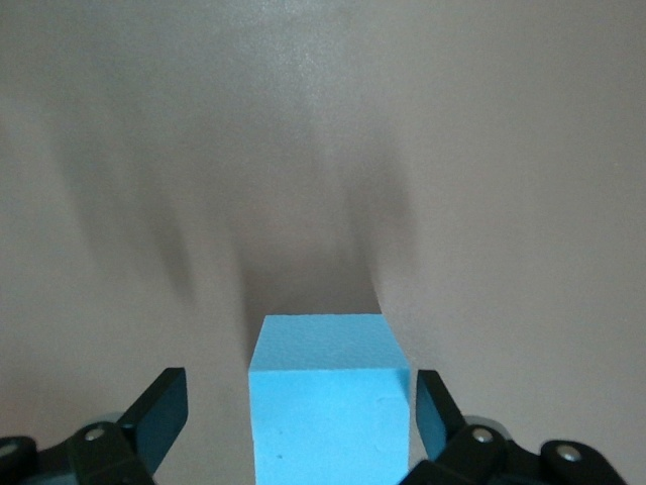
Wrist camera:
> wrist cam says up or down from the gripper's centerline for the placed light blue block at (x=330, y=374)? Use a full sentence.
Aiming the end effector at the placed light blue block at (x=330, y=374) requires, in the camera image, a move up.
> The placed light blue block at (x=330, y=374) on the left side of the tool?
nope
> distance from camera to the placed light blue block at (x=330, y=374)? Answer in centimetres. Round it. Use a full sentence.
The distance between the lens and the placed light blue block at (x=330, y=374) is 14 centimeters.
